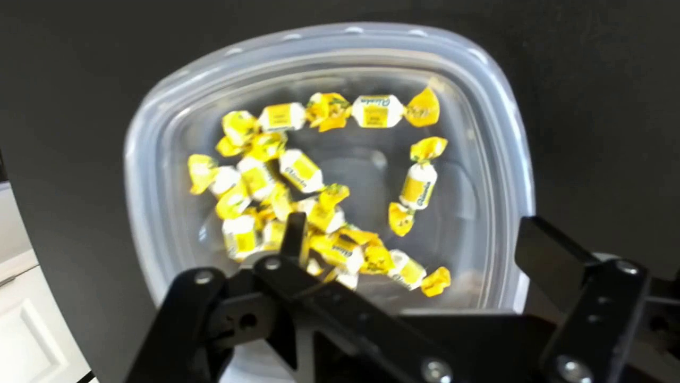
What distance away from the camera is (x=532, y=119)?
0.649 ft

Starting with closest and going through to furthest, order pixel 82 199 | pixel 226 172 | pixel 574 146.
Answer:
pixel 574 146 < pixel 226 172 < pixel 82 199

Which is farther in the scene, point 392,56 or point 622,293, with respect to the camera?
point 392,56

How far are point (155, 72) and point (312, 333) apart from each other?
24.6cm

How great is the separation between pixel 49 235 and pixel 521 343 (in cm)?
42.8

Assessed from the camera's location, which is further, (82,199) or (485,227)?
(82,199)

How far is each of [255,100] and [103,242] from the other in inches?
8.75

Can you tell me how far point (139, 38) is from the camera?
26.8cm

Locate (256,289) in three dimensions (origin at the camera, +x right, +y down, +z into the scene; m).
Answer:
(-0.025, 0.028, 0.114)

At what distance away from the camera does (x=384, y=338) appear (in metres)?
0.078

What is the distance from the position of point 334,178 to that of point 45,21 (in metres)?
0.253

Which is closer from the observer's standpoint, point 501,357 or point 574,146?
point 501,357

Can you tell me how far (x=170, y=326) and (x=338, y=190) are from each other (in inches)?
5.86

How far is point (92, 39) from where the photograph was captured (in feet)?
0.922

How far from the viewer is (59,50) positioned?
0.965ft

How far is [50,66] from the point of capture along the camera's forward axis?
30.3 centimetres

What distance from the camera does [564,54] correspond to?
0.185 metres

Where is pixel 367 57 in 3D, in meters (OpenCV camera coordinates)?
(0.013, -0.070, 0.202)

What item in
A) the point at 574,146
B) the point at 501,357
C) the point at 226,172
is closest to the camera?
the point at 501,357

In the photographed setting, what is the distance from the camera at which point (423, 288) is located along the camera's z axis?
232mm

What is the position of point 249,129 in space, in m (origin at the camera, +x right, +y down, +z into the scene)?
(-0.053, -0.036, 0.224)

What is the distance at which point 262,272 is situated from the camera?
11.2 cm

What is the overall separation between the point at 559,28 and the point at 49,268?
1.543 feet
